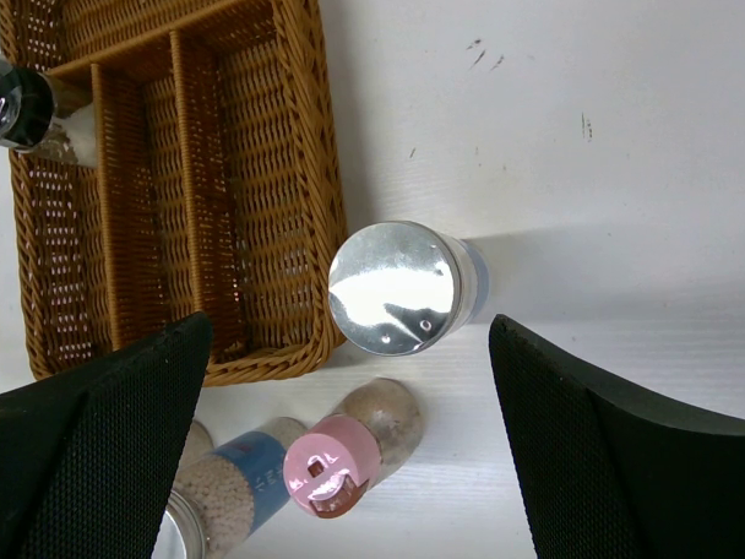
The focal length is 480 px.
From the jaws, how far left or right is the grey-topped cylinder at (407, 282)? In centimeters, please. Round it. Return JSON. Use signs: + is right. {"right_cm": 2}
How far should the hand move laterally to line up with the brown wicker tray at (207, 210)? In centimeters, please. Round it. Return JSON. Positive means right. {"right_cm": -12}
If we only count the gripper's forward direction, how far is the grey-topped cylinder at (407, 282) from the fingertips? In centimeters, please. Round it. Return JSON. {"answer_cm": 4}
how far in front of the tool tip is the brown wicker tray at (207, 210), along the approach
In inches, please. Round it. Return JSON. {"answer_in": 7}
